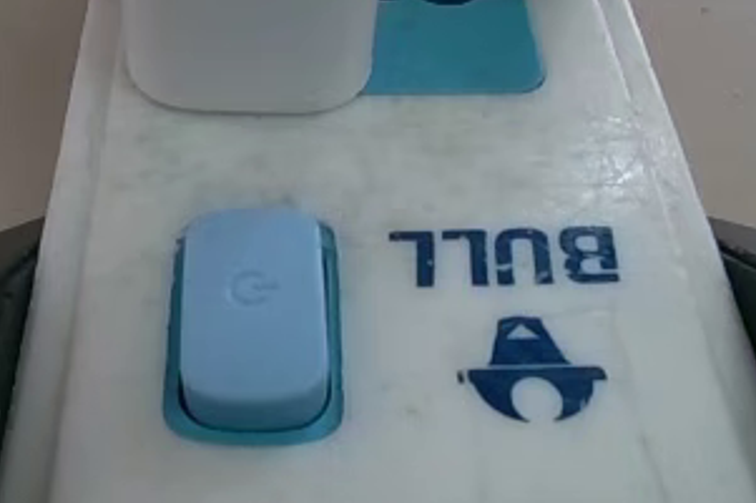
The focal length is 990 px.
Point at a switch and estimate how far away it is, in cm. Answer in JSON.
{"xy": [252, 330], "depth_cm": 7.2}
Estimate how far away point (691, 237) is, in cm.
8.2
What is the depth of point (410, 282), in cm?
7.9
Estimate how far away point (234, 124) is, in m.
0.091
